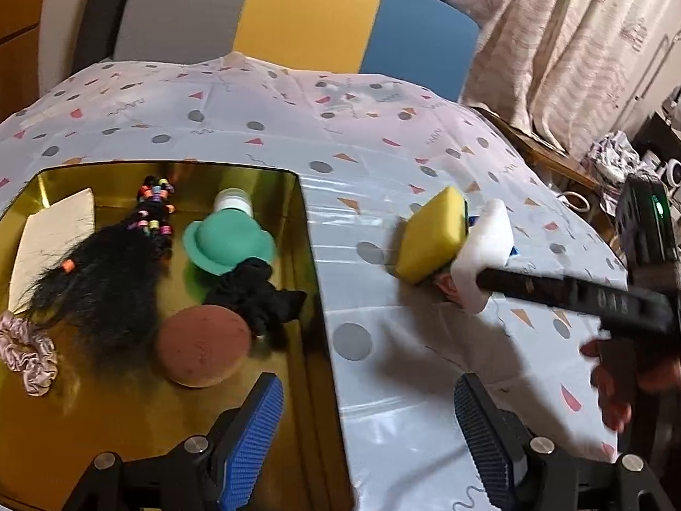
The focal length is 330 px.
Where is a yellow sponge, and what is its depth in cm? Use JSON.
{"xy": [433, 235], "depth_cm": 29.0}
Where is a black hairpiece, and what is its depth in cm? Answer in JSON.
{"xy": [98, 284], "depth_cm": 14.5}
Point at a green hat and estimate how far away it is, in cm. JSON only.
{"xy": [229, 244], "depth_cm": 22.7}
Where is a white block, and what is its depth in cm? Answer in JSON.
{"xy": [487, 252], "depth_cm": 24.6}
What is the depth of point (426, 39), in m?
0.826
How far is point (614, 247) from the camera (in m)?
1.788
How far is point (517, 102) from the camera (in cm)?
102.7
